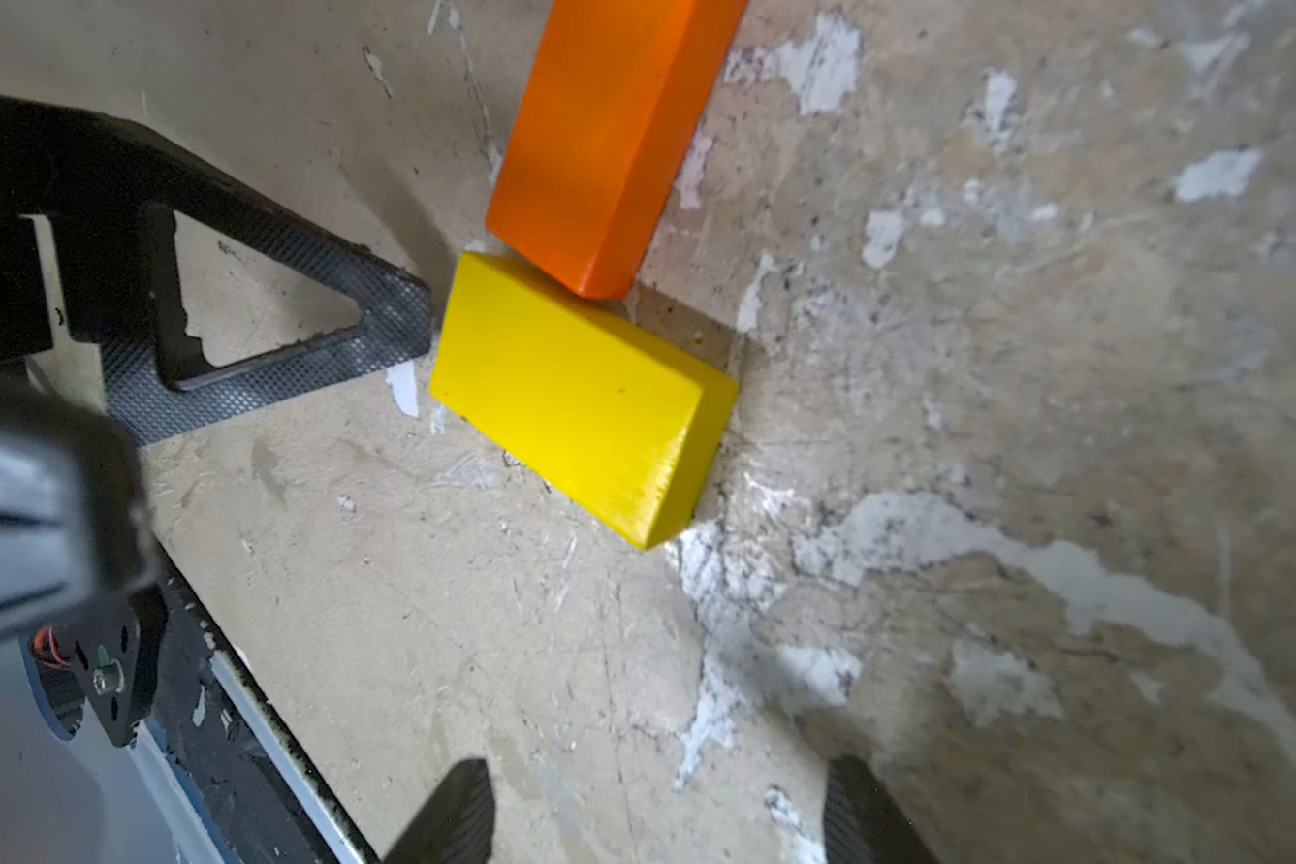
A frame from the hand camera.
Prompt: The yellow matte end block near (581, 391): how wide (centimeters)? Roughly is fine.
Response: 3 centimeters

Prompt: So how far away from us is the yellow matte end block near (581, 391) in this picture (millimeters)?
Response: 116 millimeters

